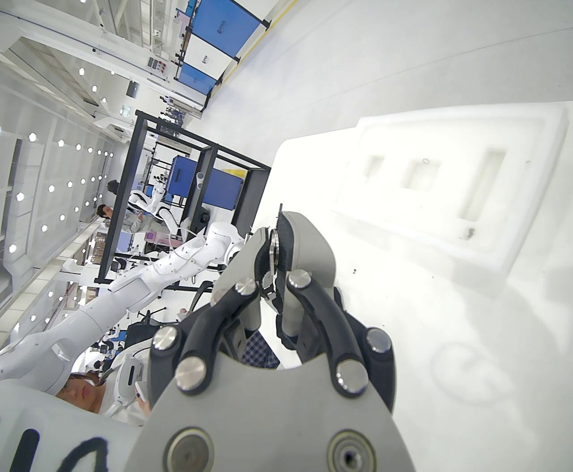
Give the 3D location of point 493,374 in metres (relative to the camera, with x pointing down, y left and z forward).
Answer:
(0.180, -0.260, 0.229)

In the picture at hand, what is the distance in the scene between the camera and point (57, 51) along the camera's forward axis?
9.972ft

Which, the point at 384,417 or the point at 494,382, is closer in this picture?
the point at 384,417

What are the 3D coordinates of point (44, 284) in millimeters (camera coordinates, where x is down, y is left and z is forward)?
(1188, 4837, 4061)

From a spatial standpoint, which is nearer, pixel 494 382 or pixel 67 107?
pixel 494 382

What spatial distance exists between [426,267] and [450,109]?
24.1cm

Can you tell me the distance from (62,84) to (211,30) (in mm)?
3084

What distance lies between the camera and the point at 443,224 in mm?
290

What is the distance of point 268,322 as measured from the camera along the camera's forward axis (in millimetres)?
606

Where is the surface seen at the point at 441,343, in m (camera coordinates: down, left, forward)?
(0.165, -0.228, 0.283)

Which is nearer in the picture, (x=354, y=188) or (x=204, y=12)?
(x=354, y=188)

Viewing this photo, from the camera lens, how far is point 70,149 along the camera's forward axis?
4510 millimetres

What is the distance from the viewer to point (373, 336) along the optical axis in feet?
0.233

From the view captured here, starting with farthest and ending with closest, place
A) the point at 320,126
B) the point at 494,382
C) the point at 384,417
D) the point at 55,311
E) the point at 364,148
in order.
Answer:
the point at 55,311, the point at 320,126, the point at 364,148, the point at 494,382, the point at 384,417

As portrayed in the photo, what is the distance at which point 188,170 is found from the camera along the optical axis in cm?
212.1

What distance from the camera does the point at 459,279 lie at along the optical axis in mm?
283

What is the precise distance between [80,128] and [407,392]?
22.647ft

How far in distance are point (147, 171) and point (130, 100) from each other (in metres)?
2.677

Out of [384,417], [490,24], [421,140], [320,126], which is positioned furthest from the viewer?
[320,126]

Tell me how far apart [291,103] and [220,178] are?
1.048 meters

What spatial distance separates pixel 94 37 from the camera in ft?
10.027

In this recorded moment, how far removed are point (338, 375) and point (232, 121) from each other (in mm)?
3973

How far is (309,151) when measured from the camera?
0.629 meters
